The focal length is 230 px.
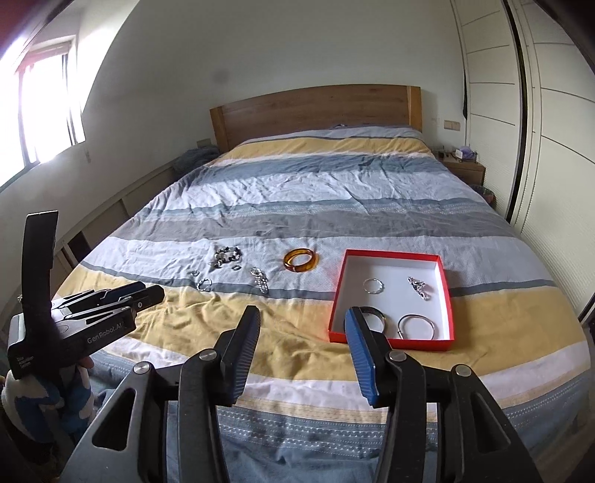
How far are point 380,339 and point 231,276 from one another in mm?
463

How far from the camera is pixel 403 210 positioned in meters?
0.663

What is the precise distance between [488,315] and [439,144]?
6.371 feet

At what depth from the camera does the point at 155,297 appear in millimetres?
191

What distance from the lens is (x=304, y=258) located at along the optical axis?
0.542m

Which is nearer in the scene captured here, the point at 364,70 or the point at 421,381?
the point at 421,381

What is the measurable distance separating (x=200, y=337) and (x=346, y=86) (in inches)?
76.43

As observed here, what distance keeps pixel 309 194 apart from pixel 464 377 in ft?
2.747

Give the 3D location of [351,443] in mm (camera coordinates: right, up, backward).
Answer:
(61, -241, -211)

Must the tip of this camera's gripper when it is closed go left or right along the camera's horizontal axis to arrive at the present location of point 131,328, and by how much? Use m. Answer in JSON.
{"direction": "left", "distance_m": 0.131}

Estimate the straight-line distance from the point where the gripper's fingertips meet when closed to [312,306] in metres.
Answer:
0.298

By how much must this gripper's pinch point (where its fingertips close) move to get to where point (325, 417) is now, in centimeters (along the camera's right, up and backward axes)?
(2.9, -17.7, -11.3)

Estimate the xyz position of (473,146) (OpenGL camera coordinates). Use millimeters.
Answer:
(1495, 940, -1433)

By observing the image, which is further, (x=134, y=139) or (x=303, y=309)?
(x=134, y=139)

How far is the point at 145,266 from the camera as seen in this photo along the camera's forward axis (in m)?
0.593

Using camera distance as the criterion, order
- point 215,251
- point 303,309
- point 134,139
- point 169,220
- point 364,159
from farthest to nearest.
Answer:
point 134,139
point 364,159
point 169,220
point 215,251
point 303,309

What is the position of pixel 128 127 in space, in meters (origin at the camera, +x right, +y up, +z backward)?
(-1.421, 1.027, -1.243)

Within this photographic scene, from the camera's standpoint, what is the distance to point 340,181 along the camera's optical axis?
0.942m

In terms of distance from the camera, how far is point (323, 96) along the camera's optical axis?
5.095 ft

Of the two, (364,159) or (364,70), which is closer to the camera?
(364,159)

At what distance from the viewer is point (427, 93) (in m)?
1.385

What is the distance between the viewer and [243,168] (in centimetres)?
132.8

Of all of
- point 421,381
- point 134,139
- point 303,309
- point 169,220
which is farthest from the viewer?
point 134,139

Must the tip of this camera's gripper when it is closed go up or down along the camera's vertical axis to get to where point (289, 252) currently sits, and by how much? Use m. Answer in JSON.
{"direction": "up", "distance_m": 0.038}

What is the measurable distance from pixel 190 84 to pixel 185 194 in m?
1.468

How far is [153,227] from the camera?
81.4 cm

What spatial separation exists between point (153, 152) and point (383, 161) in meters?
1.898
